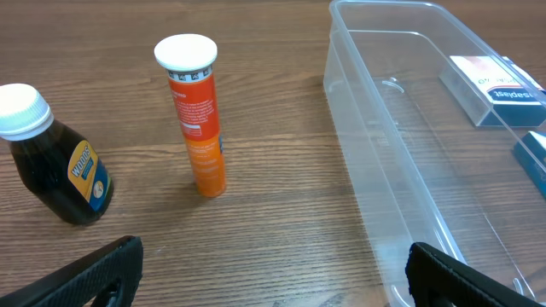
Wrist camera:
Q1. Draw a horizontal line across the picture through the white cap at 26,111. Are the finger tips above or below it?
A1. Below.

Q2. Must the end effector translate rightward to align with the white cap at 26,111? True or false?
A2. False

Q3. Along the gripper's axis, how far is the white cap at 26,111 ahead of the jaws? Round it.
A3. About 8 cm.

